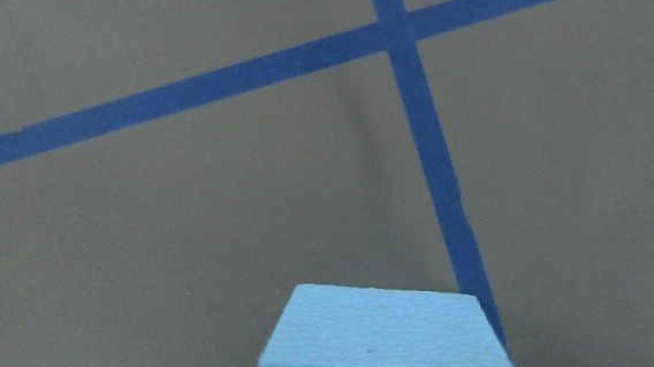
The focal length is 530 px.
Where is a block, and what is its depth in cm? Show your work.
Location: (336, 334)
Endpoints: (273, 332), (493, 332)
Apparent size = 493 - 273 = 220 px
Physical size ≈ 5.9 cm
Depth = focal length * physical size / apparent size = 530 * 5.9 / 220 = 14.2 cm
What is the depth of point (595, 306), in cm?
17.8
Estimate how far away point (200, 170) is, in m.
0.180
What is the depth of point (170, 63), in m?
0.181
